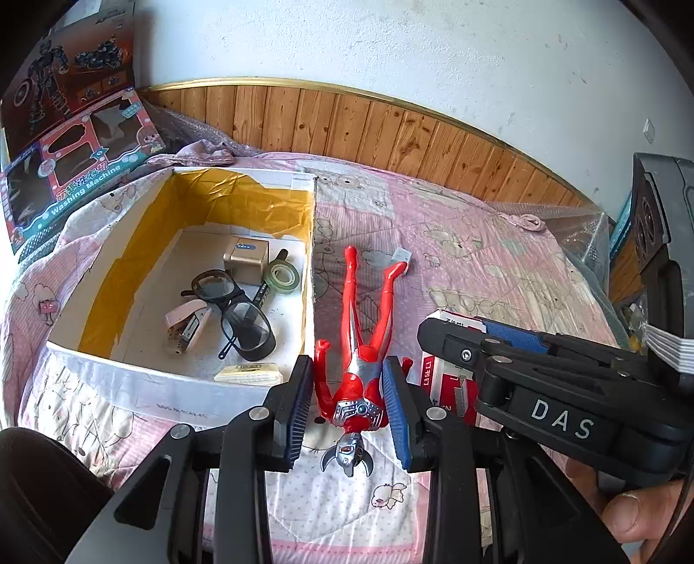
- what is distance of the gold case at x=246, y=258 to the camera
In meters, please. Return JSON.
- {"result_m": 0.312}
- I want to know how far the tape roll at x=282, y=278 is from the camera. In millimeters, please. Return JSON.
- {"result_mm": 351}
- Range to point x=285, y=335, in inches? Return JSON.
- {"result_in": 12.0}
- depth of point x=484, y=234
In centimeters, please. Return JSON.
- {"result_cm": 61.0}
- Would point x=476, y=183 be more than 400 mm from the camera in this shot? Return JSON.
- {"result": true}
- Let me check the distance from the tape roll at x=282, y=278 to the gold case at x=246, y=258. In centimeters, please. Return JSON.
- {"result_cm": 5.9}
